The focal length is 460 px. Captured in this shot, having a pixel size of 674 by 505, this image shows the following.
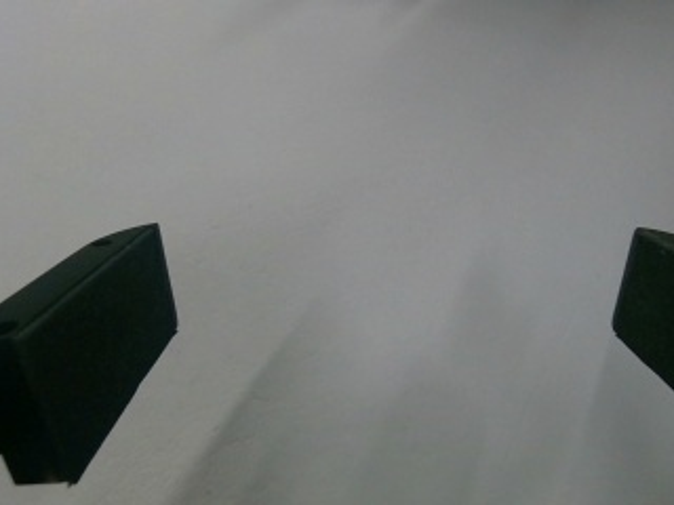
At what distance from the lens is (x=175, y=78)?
21.3cm

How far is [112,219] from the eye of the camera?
0.546 ft

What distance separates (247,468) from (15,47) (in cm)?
23.7

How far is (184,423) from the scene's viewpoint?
124 millimetres

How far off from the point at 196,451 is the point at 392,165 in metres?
0.117

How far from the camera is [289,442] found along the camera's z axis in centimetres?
12.0

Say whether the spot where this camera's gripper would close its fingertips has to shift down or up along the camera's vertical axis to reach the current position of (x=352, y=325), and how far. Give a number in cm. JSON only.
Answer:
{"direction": "down", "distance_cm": 2.0}

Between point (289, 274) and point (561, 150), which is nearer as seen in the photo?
point (289, 274)

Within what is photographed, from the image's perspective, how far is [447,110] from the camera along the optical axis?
0.192 metres

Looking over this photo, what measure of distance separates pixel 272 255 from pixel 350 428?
62mm

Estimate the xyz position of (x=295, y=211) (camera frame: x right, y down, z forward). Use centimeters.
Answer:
(-1.4, -1.5, 16.4)

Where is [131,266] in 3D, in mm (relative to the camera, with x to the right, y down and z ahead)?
(-35, 2, 81)

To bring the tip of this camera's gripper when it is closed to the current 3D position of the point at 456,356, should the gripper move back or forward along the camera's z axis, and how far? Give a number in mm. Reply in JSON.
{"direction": "forward", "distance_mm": 20}

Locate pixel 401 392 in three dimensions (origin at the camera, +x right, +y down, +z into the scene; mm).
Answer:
(18, 39, 125)

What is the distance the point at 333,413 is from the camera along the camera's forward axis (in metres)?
0.123

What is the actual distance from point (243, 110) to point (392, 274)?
4.04 inches

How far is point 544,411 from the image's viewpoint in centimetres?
12.0

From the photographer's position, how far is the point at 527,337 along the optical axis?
132 mm

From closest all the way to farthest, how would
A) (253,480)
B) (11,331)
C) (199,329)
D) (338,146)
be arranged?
(11,331), (253,480), (199,329), (338,146)

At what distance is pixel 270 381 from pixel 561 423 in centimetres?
8.0

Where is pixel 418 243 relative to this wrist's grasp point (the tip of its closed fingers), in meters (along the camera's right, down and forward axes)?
(0.011, -0.005, 0.043)

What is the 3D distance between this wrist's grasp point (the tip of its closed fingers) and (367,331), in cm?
3.4

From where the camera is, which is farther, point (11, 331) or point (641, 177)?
point (641, 177)

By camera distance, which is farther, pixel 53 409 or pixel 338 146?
pixel 338 146

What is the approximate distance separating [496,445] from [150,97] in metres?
0.193

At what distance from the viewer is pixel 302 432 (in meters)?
0.121

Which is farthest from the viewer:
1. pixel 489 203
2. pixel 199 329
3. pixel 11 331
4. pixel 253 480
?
pixel 489 203
